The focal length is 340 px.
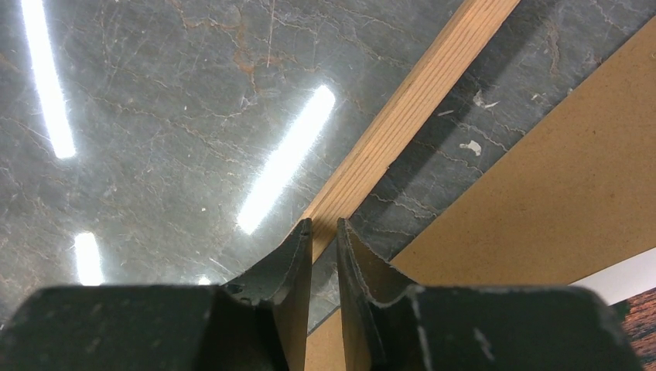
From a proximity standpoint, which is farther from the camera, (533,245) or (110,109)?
(110,109)

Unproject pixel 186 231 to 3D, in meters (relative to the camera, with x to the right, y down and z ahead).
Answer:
(-0.085, 0.027, 0.202)

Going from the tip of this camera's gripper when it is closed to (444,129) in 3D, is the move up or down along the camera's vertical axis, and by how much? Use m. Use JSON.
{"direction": "up", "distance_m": 0.047}

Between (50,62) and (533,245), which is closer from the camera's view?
(533,245)

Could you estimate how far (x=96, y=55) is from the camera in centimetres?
21.7

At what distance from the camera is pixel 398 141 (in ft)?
0.46

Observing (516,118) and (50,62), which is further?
(50,62)

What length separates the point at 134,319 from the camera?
0.103ft

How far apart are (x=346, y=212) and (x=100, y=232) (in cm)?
16.9

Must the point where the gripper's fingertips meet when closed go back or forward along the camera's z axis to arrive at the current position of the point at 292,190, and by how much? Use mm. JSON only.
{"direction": "forward", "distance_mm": 40}

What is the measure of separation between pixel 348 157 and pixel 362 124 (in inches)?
1.55

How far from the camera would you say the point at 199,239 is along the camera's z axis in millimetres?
200

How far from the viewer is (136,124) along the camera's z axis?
0.21 meters

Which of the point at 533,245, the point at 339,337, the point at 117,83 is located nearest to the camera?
the point at 533,245

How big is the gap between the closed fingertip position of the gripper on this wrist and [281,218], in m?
0.05

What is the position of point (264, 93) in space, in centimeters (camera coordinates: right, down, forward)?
(-3.6, -5.4, 19.3)

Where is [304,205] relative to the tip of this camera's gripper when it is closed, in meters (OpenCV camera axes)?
(-0.011, -0.006, 0.038)

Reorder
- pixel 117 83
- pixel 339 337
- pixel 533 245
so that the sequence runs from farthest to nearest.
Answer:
pixel 117 83
pixel 339 337
pixel 533 245

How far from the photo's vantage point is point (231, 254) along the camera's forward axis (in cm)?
19.6

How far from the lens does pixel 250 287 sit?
0.244ft

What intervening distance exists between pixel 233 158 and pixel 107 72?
0.11m

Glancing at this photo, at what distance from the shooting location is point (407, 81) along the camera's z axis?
139 mm

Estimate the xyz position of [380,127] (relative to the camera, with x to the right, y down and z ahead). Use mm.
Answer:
(23, -25, 139)

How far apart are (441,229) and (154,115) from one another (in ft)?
0.60

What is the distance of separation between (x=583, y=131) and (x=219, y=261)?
202 mm

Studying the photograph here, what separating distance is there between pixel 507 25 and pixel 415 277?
5.39 inches

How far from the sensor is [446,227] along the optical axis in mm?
170
